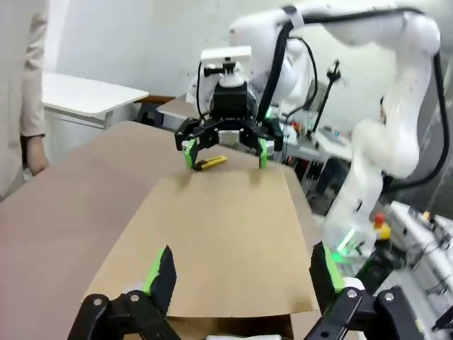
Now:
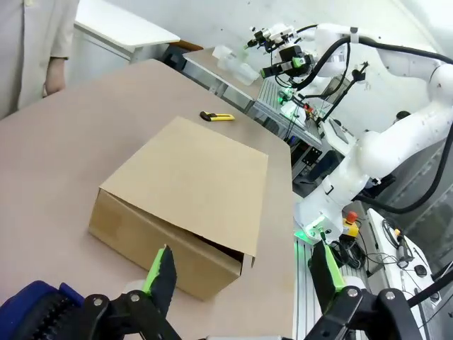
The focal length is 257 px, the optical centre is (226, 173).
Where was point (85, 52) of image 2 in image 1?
[58, 129]
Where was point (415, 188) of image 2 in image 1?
[421, 166]
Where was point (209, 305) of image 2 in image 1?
out of view
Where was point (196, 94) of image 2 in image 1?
hidden
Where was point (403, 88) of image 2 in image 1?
[377, 73]
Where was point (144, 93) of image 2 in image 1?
[124, 158]
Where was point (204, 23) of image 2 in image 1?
[170, 71]
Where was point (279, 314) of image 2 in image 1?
out of view
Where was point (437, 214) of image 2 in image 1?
[451, 181]
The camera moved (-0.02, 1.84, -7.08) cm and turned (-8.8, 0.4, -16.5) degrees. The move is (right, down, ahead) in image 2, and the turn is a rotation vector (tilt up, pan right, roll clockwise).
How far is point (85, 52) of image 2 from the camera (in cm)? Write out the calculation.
Match in image 1: (58, 129)
Lens distortion: too large to triangulate
Depth by eye ≈ 113.3 cm
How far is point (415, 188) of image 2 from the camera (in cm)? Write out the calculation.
Match in image 1: (421, 166)
Lens distortion: too large to triangulate
Depth by eye ≈ 271.7 cm
